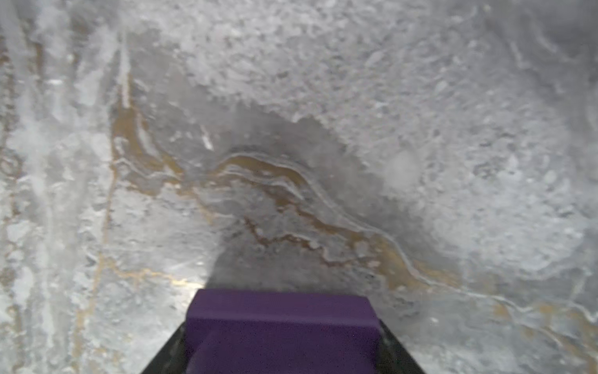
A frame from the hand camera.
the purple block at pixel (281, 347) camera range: 3.2 inches
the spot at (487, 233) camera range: 3.9 inches
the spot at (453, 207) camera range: 3.9 inches
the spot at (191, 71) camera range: 3.5 inches
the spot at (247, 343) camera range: 3.2 inches
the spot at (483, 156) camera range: 3.8 inches
